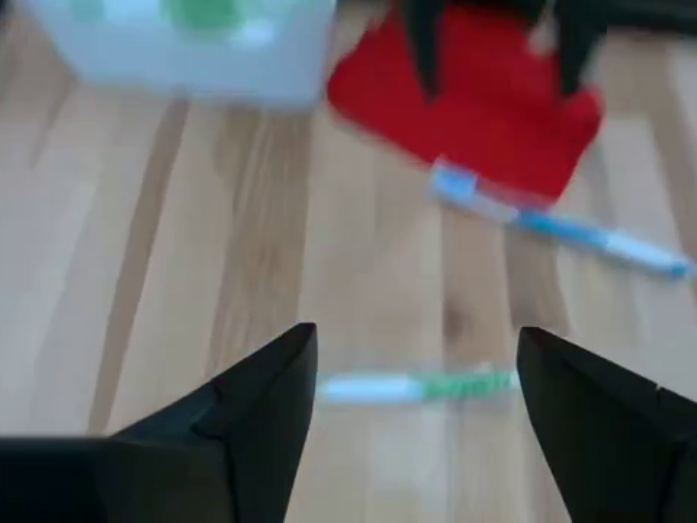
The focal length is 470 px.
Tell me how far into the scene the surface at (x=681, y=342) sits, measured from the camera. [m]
~0.283m
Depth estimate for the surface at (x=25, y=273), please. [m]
~0.271m
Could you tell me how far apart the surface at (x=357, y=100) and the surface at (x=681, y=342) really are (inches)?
~10.5in
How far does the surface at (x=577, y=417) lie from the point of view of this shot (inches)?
~3.0in
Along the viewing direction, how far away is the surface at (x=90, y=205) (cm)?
~29.1cm
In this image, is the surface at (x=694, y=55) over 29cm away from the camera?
Yes
